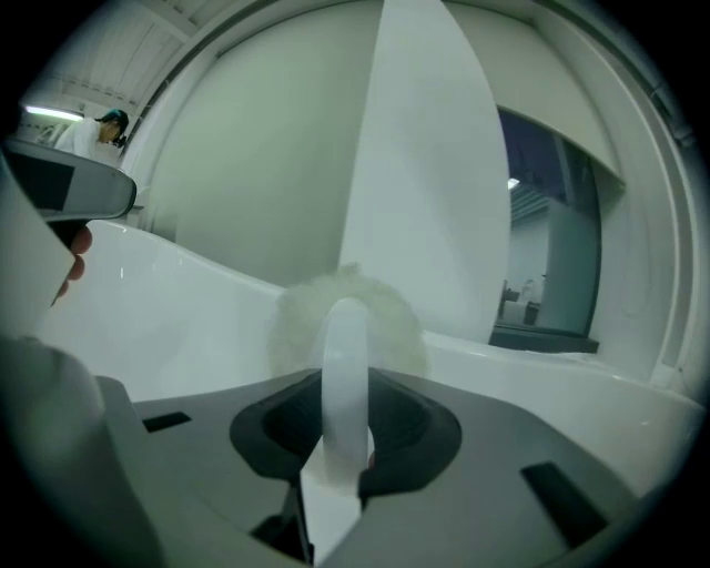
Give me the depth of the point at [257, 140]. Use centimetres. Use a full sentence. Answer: The distance between the lens and the point at [257, 140] is 40.1 cm.
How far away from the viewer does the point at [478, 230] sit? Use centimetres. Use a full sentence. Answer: The point at [478, 230] lies at roughly 17.2 cm from the camera.
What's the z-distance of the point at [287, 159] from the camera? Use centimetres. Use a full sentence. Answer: Looking through the camera, the point at [287, 159] is about 38.5 cm away.
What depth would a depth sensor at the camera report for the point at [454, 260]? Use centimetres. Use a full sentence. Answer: From the lens, the point at [454, 260] is about 17.9 cm away.
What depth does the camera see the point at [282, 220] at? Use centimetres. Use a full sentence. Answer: The camera depth at the point at [282, 220] is 39.5 cm.
